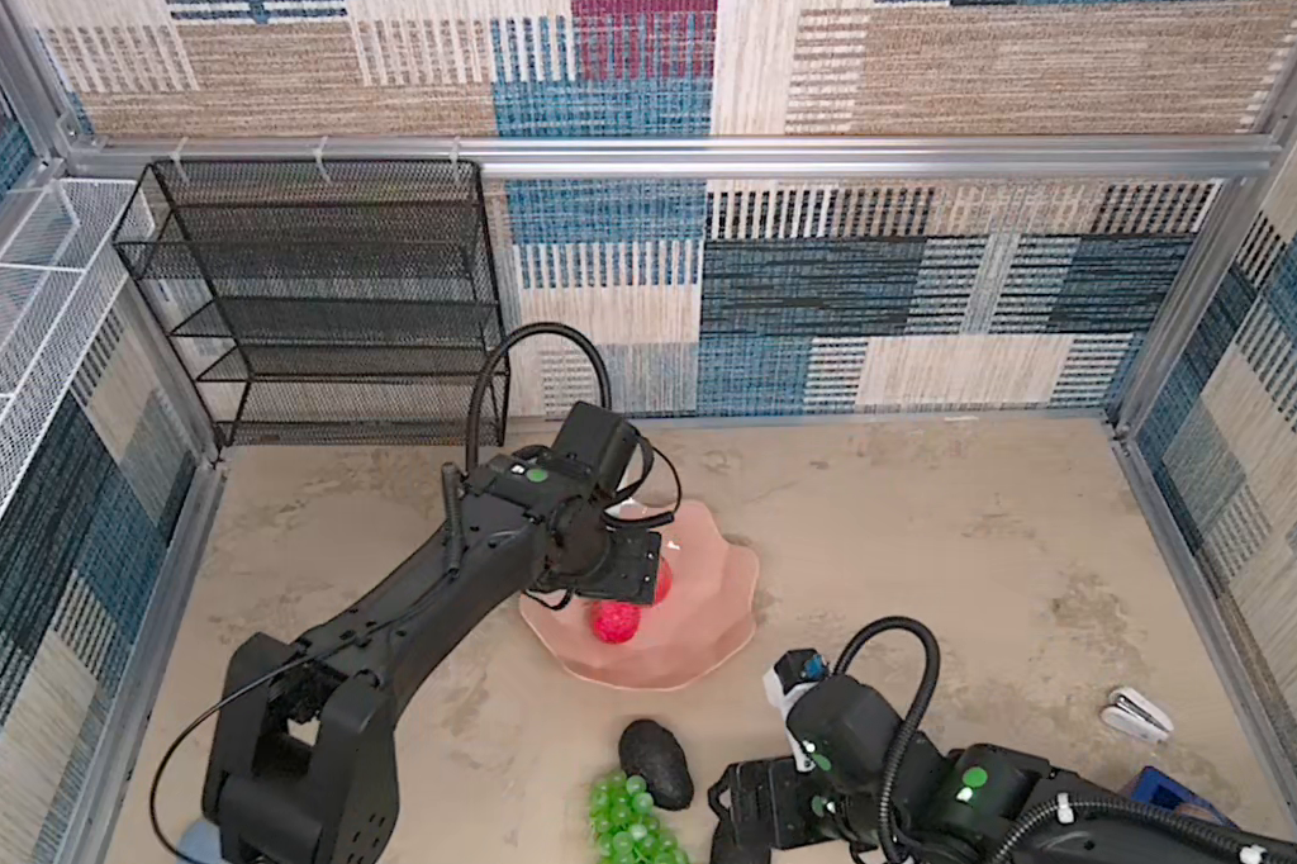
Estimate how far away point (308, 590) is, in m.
1.08
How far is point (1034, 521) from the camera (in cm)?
112.2
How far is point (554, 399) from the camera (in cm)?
124.5
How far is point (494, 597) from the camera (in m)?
0.63
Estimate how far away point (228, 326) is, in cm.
111.2
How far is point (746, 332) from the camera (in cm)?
117.8
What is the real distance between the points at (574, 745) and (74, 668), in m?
0.51
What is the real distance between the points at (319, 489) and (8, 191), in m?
0.44
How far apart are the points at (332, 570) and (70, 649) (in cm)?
26.9
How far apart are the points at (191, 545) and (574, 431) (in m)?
0.65
